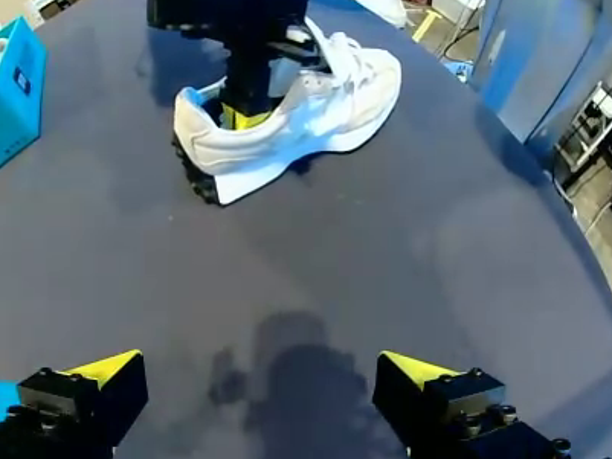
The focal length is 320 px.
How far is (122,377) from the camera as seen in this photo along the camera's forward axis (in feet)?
0.271

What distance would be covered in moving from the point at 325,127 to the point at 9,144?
0.505 m

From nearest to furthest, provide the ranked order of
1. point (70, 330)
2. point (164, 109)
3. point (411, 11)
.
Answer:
point (70, 330), point (164, 109), point (411, 11)

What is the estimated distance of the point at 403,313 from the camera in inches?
11.46

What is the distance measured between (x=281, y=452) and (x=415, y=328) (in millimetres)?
168

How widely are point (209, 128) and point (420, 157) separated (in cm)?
24.3

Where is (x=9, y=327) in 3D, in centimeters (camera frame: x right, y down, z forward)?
(-36.5, 12.4, 26.2)

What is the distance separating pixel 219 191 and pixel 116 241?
13.2 centimetres

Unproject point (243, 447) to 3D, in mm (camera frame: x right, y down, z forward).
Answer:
(-50, 195, 237)

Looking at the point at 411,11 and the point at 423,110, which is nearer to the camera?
the point at 423,110

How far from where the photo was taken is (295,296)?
0.296 metres

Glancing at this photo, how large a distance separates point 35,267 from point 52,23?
84.0cm

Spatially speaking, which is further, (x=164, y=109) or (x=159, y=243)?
(x=164, y=109)

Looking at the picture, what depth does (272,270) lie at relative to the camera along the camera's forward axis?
306 millimetres

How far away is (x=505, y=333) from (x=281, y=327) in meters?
0.237

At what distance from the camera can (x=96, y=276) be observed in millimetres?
297

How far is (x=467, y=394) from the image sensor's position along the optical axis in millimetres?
70

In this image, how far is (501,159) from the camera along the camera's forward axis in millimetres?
369

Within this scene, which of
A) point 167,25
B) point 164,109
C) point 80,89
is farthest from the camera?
point 80,89

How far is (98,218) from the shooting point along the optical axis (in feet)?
1.066

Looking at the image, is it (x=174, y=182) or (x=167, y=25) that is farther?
(x=174, y=182)

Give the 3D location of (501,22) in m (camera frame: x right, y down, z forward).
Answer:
(0.492, -0.491, 0.551)

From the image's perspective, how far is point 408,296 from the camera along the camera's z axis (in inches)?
11.71
